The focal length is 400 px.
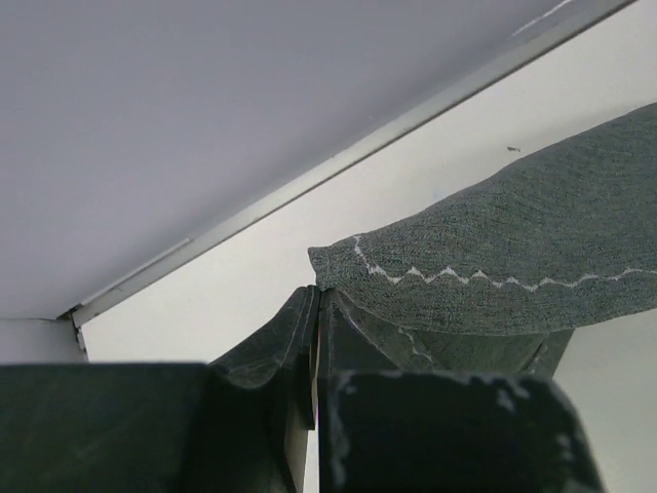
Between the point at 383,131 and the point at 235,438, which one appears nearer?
the point at 235,438

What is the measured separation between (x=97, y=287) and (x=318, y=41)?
0.389 m

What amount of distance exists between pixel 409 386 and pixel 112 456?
0.075ft

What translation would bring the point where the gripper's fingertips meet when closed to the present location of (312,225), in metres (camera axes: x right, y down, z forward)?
(-0.014, -0.044, 0.281)

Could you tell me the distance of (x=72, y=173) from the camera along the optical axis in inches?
12.42

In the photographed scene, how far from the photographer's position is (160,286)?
0.469m

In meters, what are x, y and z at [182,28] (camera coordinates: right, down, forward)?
(-0.093, -0.141, 0.250)

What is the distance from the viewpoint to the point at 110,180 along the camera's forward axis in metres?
0.340

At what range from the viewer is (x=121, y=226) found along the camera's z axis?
40.3 centimetres

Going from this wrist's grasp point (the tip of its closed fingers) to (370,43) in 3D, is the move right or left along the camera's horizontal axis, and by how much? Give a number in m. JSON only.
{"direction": "right", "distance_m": 0.038}

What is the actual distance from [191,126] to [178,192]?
89 millimetres

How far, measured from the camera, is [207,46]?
0.880ft

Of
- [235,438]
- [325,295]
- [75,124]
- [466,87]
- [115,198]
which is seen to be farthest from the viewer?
[466,87]

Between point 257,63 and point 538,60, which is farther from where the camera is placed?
point 538,60

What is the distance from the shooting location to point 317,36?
300mm

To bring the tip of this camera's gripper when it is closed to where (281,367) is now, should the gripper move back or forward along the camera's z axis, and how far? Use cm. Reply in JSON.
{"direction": "back", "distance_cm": 7.4}

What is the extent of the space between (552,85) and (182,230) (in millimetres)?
417

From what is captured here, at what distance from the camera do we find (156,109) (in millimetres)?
296

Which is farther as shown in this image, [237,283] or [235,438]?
[237,283]

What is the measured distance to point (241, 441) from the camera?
0.159 ft

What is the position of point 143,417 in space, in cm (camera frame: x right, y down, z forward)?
(-1.4, 1.3, 3.1)

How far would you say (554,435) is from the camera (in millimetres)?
30

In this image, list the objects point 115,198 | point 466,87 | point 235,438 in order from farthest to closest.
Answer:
1. point 466,87
2. point 115,198
3. point 235,438

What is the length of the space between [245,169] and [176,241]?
0.445 ft

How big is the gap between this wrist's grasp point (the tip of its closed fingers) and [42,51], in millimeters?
221

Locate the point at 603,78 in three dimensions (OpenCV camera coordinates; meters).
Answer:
(0.257, -0.162, 0.367)
